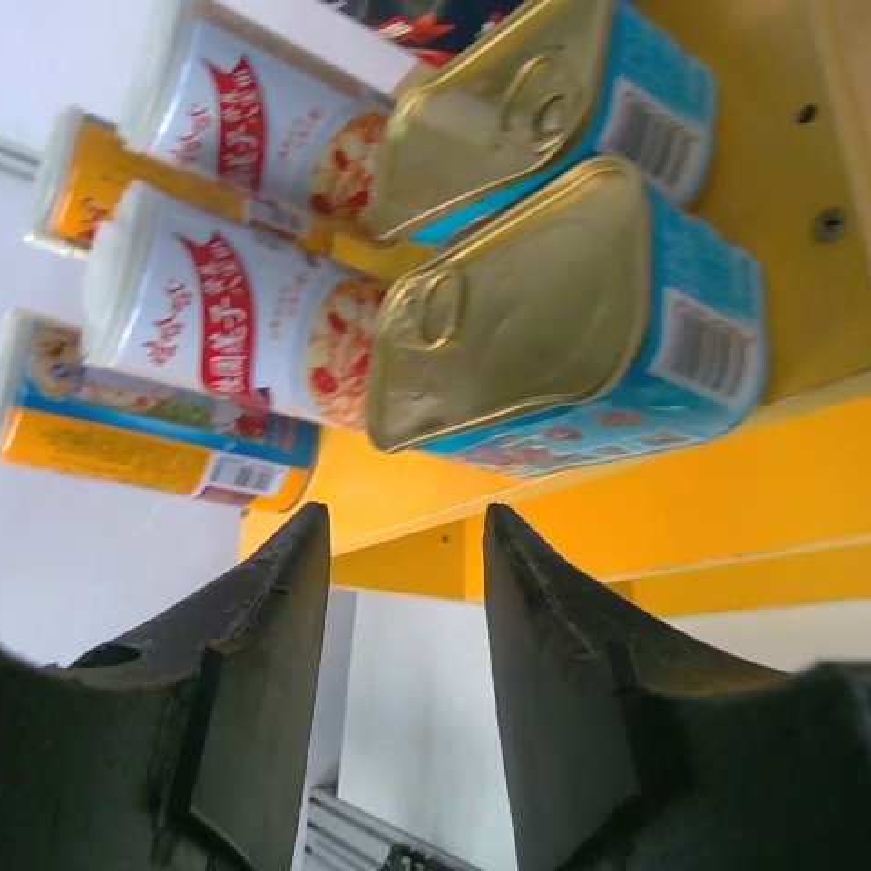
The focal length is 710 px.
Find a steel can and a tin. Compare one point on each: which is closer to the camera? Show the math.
Steel can: at (58, 416), depth ≈ 28.7 cm
Tin: at (572, 80), depth ≈ 16.5 cm
Comparison: 16.5 < 28.7
Closer: tin
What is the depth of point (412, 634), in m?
0.84
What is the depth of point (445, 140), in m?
0.21
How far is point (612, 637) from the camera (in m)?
0.08
